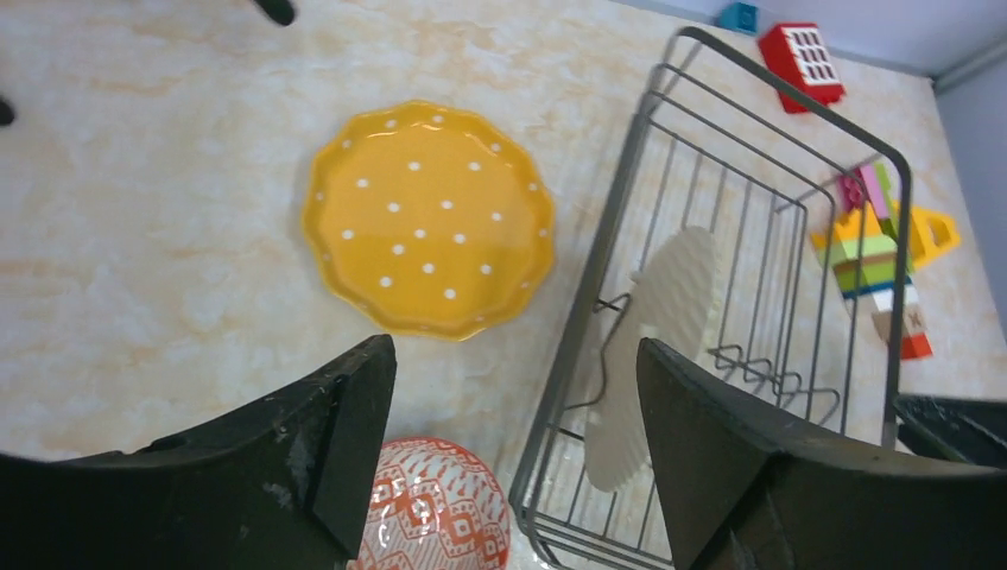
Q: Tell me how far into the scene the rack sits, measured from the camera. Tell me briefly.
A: The depth of the rack is 53.2 centimetres.
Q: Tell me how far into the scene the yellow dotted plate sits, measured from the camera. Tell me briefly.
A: The depth of the yellow dotted plate is 40.8 centimetres.
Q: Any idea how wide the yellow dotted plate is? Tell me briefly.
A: The estimated width of the yellow dotted plate is 19.3 centimetres.
